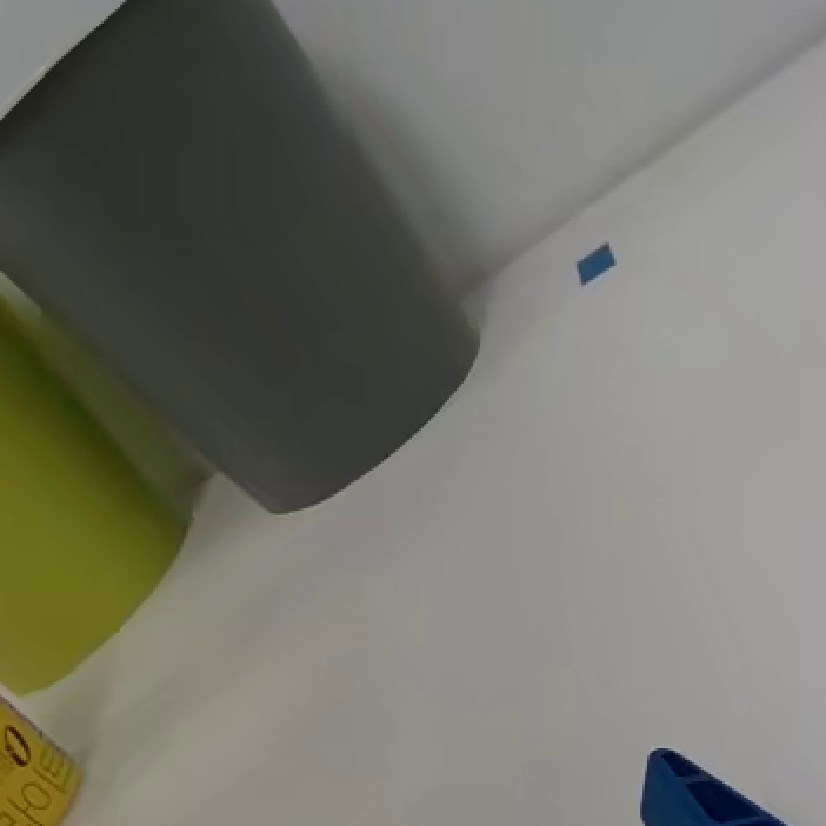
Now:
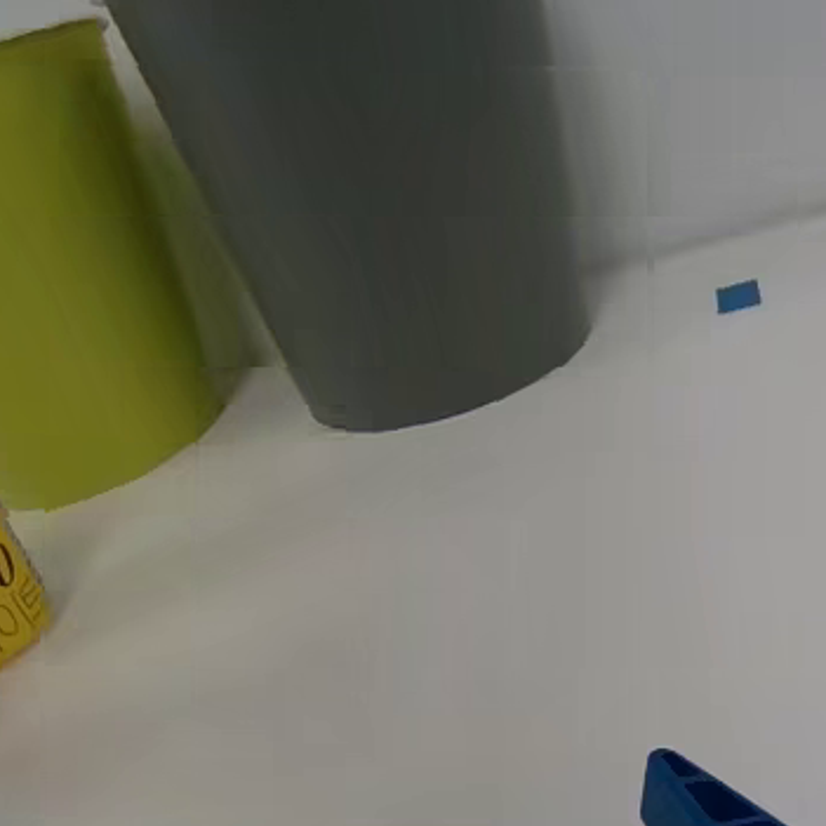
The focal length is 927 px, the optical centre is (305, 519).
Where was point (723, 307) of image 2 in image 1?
[585, 278]
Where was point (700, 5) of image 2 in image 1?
[468, 30]
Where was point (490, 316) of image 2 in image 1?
[379, 364]
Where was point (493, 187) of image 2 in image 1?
[336, 253]
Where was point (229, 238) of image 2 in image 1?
[127, 380]
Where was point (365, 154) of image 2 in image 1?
[213, 267]
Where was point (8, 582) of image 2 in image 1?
[26, 760]
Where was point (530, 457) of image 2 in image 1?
[454, 477]
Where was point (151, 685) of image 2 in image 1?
[179, 808]
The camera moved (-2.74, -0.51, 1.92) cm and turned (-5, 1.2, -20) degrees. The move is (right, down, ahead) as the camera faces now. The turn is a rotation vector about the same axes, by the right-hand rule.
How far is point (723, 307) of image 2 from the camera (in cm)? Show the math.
Match in image 1: (585, 278)
Lens distortion: small
Corrected for the turn = (585, 278) rotated by (5, -1.2, 20) degrees = (651, 303)
Parallax in x = 651 - 723 = -72 px
Pixels from centre = 651 - 305 = 346 px
Depth = (focal length × move right - pixels from centre × move ahead) / parallax = (927 × (-2.74) - 346 × 1.92) / (-72) = (-2539.98 - 664.32) / (-72) = -3204.3 / (-72) = 44.5 cm
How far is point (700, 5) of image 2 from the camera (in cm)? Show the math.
Match in image 1: (468, 30)
Lens distortion: small
Corrected for the turn = (468, 30) rotated by (5, -1.2, 20) degrees = (634, 14)
Parallax in x = 634 - 700 = -66 px
Pixels from centre = 634 - 305 = 329 px
Depth = (focal length × move right - pixels from centre × move ahead) / parallax = (927 × (-2.74) - 329 × 1.92) / (-66) = (-2539.98 - 631.68) / (-66) = -3171.66 / (-66) = 48.1 cm
